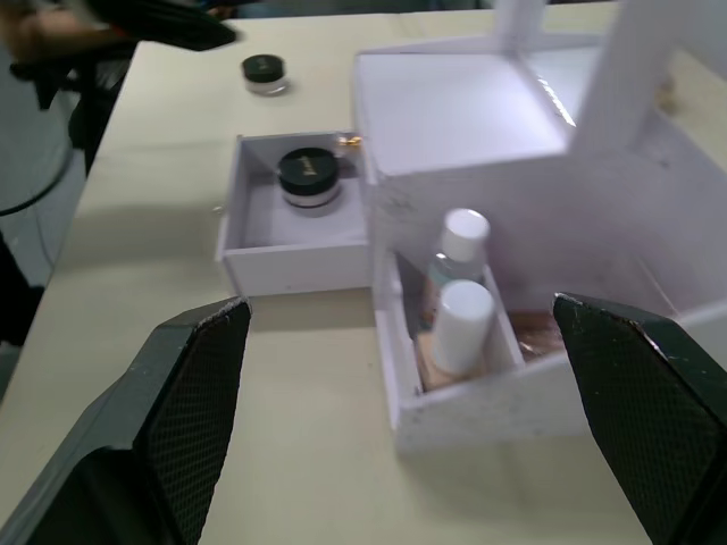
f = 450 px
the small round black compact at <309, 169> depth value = 0.376 meters
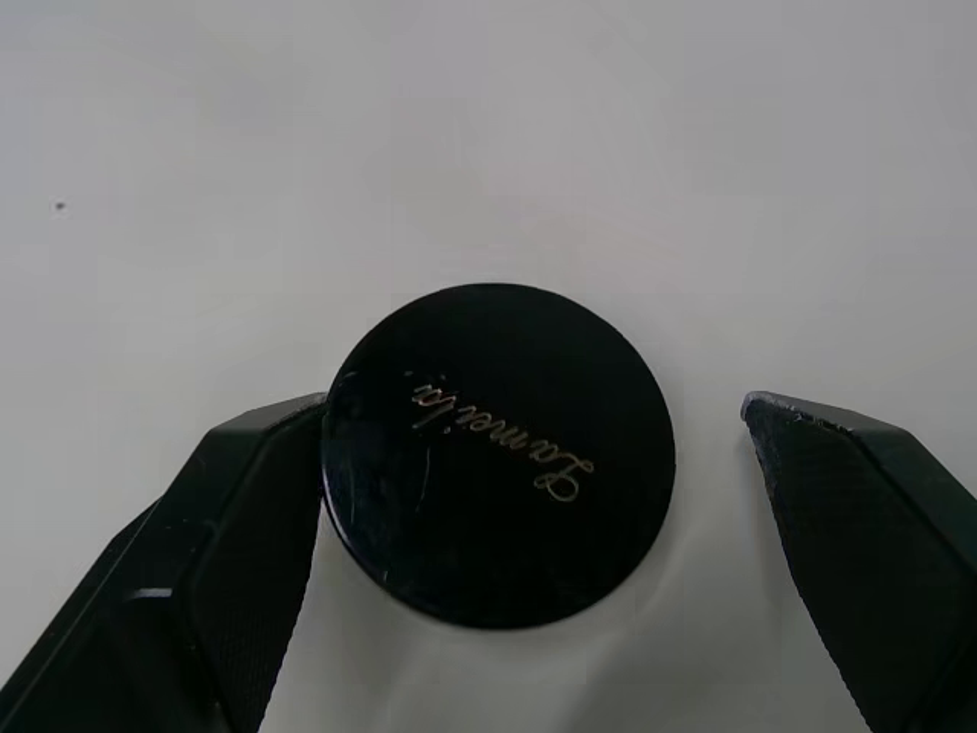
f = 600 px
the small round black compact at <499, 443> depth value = 0.085 meters
